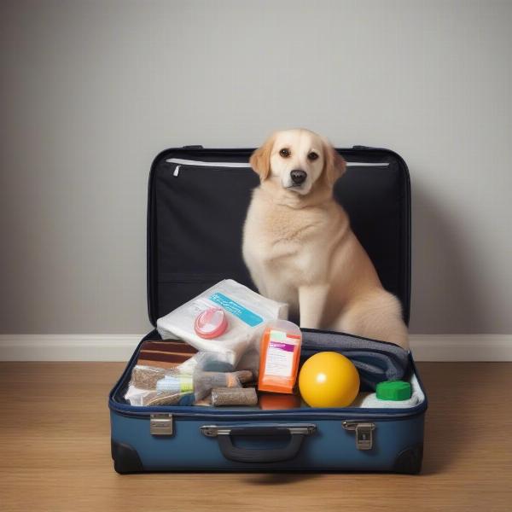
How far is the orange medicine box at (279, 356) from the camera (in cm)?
140.2
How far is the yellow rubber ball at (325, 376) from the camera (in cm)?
133.7
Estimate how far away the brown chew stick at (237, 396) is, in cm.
133.1
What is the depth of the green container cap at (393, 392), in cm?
133.5
